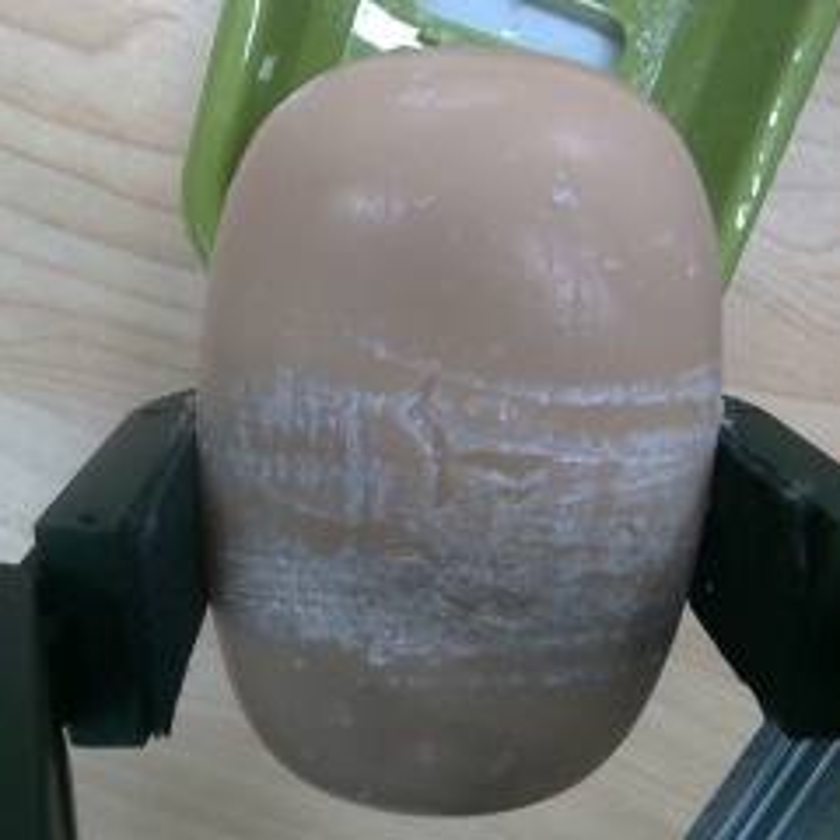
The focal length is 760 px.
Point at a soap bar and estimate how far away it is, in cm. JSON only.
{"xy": [456, 362], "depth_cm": 6.7}
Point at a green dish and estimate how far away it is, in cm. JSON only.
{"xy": [715, 57], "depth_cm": 14.5}
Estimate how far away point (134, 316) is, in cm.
16.3
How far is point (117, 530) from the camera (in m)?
0.064
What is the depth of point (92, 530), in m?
0.064
